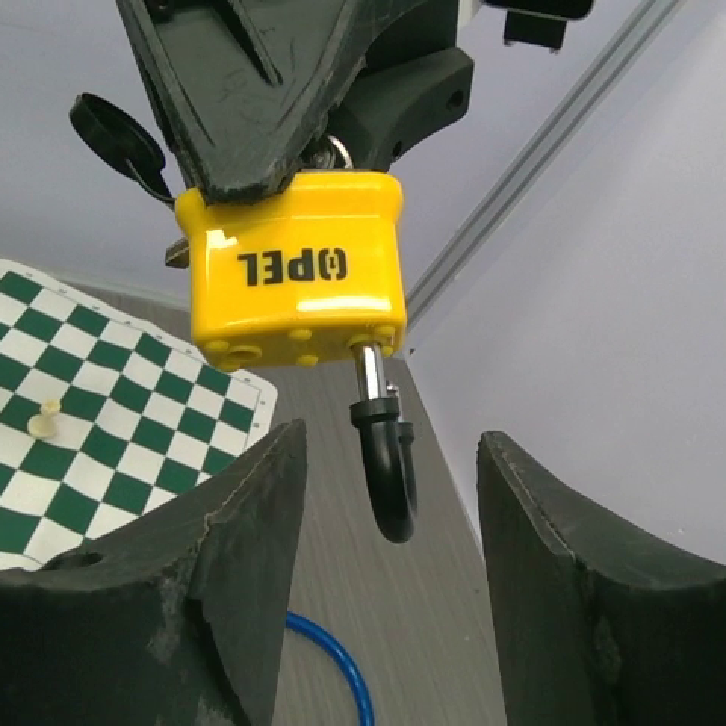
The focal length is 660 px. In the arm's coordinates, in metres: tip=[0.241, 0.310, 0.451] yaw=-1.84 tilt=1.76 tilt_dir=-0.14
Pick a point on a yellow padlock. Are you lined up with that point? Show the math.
Yellow padlock: at (295, 256)
Where the gripper would land if lowered straight down: below the picture
Error right in the picture: about -0.037 m
Error up in the picture: about 0.011 m
Picture right, in the arm's axes = (cos(yaw), sin(yaw)) = (cos(-1.84), sin(-1.84)) = (-0.266, -0.964)
Picture up, in the arm's axes = (-sin(yaw), cos(yaw)) = (0.964, -0.266)
Move = error right * picture right + error up * picture up = -0.037 * (-0.266, -0.964) + 0.011 * (0.964, -0.266) = (0.020, 0.033) m
Target = tip + move = (0.241, 0.310) + (0.020, 0.033) = (0.261, 0.343) m
Length of the move = sqrt(0.020^2 + 0.033^2) = 0.039 m
Lined up (within 0.02 m)? 0.039 >= 0.02, so no
